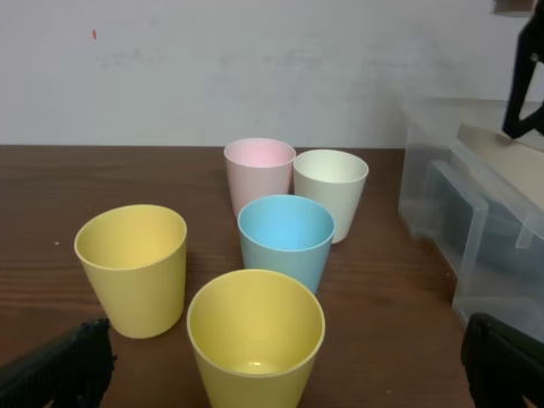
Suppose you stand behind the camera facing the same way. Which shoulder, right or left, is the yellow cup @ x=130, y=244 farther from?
right

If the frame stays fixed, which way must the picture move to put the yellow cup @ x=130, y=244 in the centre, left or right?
right

